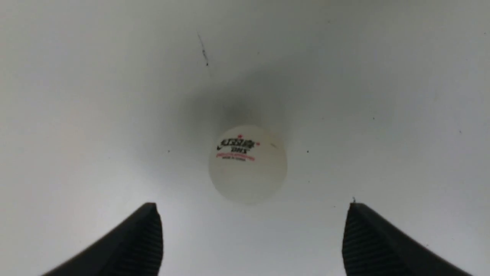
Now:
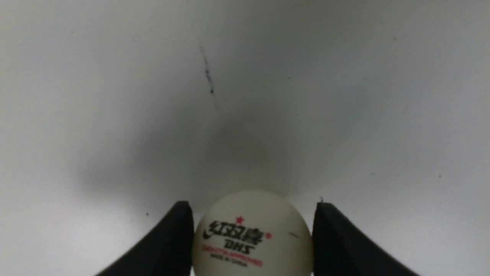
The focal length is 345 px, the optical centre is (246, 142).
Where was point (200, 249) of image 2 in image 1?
[215, 156]
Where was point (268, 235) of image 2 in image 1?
[258, 143]
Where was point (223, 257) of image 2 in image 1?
[230, 157]
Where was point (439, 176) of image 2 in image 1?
[387, 119]
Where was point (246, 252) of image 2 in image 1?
[244, 152]
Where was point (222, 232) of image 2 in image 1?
[229, 143]
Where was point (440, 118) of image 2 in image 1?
[382, 77]
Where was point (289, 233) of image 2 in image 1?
[271, 144]
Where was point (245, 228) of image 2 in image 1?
[243, 140]
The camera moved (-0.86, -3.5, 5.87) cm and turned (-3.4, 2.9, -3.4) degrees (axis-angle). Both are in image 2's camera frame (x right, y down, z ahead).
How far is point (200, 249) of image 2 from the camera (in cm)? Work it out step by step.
Match in image 1: (215, 156)
Lens distortion: small
Without the rotation = (215, 156) rotated by (3.4, -2.9, 3.4) degrees = (197, 133)
Parallax in y = 133 - 249 = -116 px
Pixels from centre = 133 - 142 = -9 px
Depth = (focal length * move down - pixels from centre * move ahead) / parallax = (345 * (-3.5) - (-9) * 5.87) / (-116) = (-1207.5 - (-52.83)) / (-116) = -1154.67 / (-116) = 10.0 cm
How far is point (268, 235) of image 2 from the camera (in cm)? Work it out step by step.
Match in image 1: (258, 143)
Lens distortion: small
Without the rotation = (258, 143) rotated by (3.4, -2.9, 3.4) degrees = (241, 123)
Parallax in y = 123 - 235 = -112 px
Pixels from centre = 123 - 142 = -19 px
Depth = (focal length * move down - pixels from centre * move ahead) / parallax = (345 * (-3.5) - (-19) * 5.87) / (-112) = (-1207.5 - (-111.53)) / (-112) = -1095.97 / (-112) = 9.8 cm
